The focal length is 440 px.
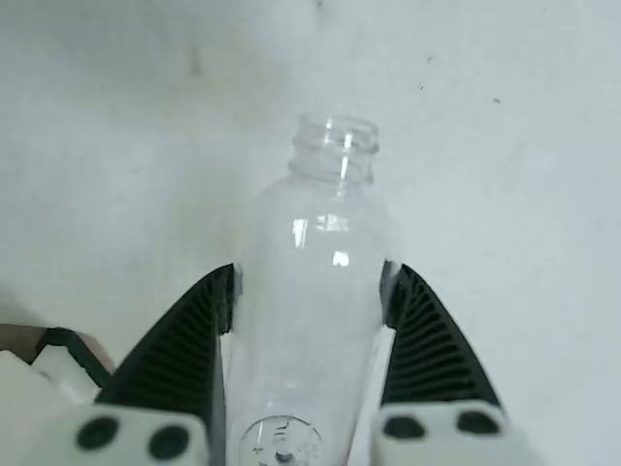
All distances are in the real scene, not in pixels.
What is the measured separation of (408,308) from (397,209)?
0.09 m

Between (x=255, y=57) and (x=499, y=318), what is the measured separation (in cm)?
16.6

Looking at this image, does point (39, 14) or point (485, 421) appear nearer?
point (485, 421)

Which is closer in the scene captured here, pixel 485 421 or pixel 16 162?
pixel 485 421

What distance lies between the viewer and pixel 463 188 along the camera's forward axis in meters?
0.19

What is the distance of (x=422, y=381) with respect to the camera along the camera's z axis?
92 millimetres

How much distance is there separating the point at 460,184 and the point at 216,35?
0.12 metres

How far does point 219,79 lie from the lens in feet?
0.56

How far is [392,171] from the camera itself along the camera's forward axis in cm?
18.8

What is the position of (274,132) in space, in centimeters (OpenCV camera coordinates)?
(-1.9, -4.2, 18.0)

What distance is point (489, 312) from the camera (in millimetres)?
217

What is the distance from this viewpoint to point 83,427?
0.238ft

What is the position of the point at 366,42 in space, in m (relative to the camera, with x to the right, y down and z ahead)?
(0.018, -0.073, 0.168)

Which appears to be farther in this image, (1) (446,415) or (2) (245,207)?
(2) (245,207)

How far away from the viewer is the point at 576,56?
171 mm

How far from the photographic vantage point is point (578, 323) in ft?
0.73

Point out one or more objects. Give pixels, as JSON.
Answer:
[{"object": "clear bottle", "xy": [315, 282]}]

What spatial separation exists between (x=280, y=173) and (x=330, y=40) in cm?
5.6
